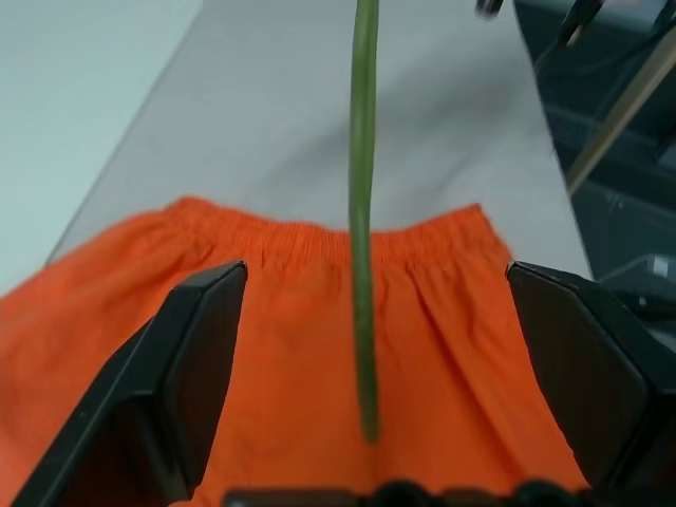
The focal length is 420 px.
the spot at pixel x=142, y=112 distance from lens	0.363 m
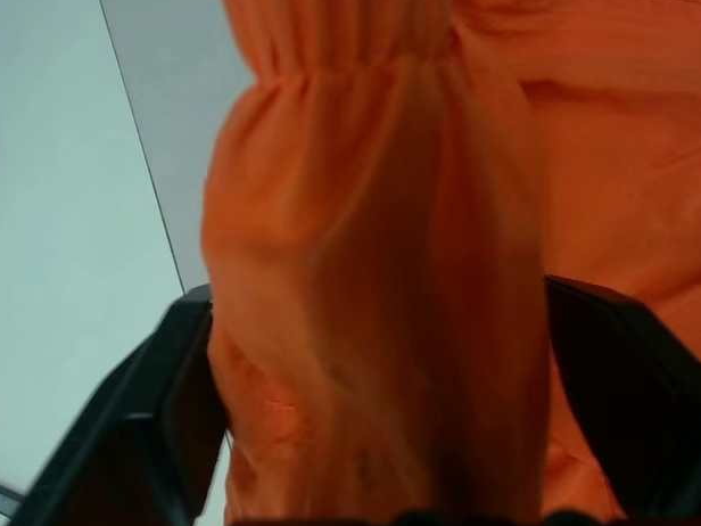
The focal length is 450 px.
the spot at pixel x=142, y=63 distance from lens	0.339 m
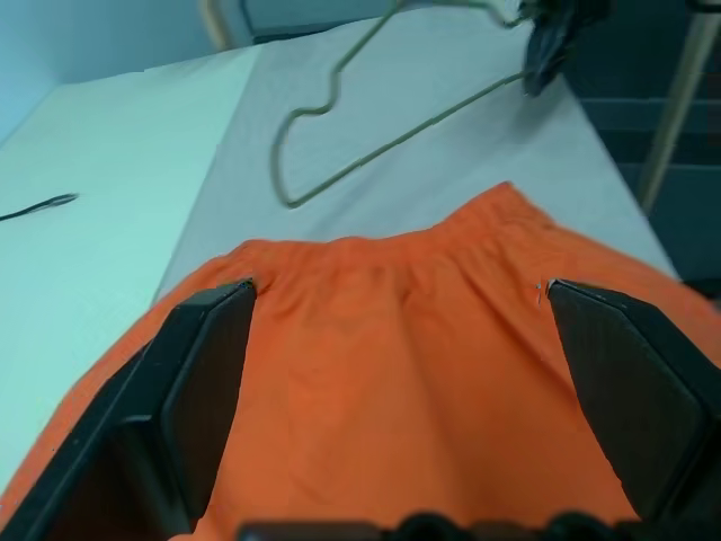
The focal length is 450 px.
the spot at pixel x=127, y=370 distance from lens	0.067 m
